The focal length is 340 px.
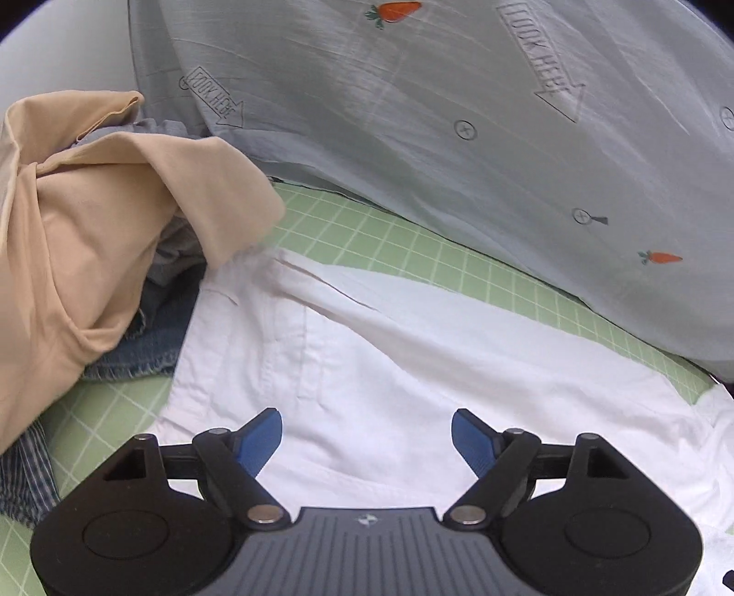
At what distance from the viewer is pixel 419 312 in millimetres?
298

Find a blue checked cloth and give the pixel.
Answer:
(23, 477)

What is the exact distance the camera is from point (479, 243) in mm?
464

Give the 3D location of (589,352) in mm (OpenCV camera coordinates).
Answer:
(292, 38, 362)

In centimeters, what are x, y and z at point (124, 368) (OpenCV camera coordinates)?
(-20.9, 4.0, 24.5)

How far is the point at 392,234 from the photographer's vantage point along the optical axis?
0.436 meters

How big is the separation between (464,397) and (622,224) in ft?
1.163

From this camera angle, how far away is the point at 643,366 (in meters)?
0.368

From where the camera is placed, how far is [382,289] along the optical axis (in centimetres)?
30.2

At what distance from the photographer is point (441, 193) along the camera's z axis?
461mm

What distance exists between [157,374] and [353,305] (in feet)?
0.604

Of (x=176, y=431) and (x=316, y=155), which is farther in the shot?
(x=316, y=155)

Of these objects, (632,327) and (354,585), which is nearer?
(354,585)

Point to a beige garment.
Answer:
(78,239)

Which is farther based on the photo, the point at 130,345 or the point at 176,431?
the point at 130,345

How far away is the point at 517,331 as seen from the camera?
33.1 cm

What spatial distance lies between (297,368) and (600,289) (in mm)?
478

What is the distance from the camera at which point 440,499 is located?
0.674 ft
